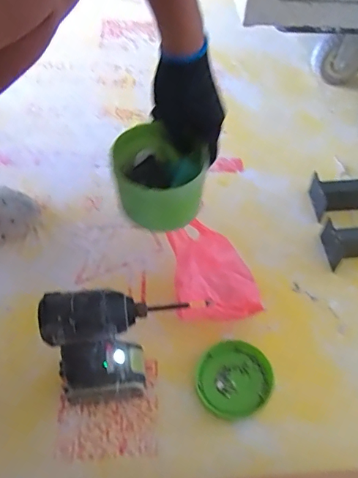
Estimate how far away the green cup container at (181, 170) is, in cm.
54.8
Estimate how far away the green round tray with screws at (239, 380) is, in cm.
68.6
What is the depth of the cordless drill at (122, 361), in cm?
56.6
